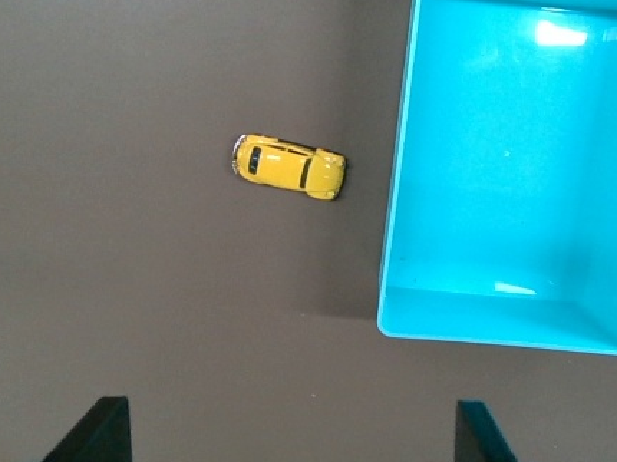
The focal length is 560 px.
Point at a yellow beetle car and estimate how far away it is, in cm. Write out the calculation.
Location: (266, 159)
Edge pixels: (233, 151), (344, 180)
Span in the image = sqrt((344 - 233)**2 + (180 - 151)**2) = 115 px
Physical span ~ 11.2 cm
Depth = focal length * physical span / span in the image = 560 * 11.2 / 115 = 54.5 cm
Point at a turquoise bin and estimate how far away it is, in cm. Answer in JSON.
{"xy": [556, 76], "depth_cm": 54.3}
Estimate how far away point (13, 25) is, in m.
0.529
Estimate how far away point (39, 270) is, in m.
0.584
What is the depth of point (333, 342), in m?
0.604
